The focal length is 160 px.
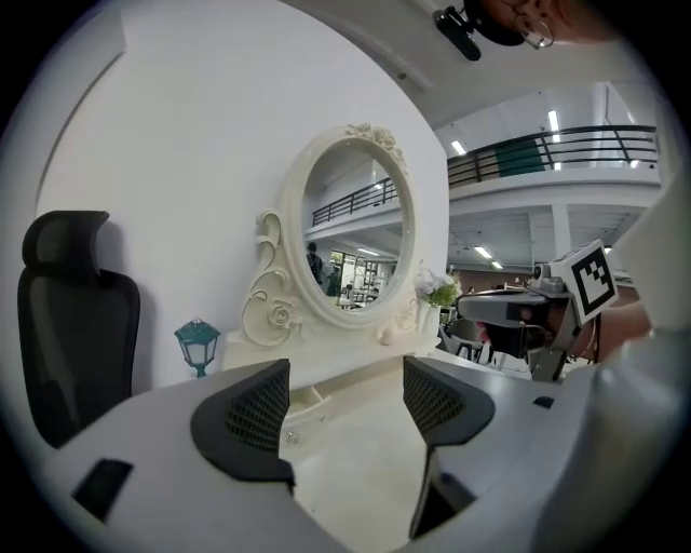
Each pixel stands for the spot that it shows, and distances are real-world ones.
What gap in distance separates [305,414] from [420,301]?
660 millimetres

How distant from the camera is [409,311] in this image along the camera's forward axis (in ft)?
2.155

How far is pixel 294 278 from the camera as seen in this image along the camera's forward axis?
0.371 m

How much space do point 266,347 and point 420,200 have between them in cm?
83.7

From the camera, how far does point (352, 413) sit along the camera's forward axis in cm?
30.5

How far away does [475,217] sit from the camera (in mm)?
2546

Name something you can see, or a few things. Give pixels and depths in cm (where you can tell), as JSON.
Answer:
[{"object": "mirror", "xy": [356, 239]}, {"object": "drawer", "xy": [307, 398], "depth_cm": 27.1}]

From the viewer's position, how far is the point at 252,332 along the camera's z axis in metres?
0.326

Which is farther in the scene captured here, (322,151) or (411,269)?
(411,269)

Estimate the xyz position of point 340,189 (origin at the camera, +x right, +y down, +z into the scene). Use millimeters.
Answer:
(-14, -288, 500)

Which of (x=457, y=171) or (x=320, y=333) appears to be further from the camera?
(x=457, y=171)

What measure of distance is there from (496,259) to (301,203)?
21.393 ft

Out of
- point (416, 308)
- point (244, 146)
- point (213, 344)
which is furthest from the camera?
point (416, 308)

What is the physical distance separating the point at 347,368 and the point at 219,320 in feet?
1.060

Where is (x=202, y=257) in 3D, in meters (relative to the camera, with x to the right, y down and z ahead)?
(-0.323, -0.043, 0.298)

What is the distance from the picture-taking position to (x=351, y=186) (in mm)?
526

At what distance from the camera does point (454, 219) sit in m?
2.955

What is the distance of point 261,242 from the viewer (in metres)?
0.325
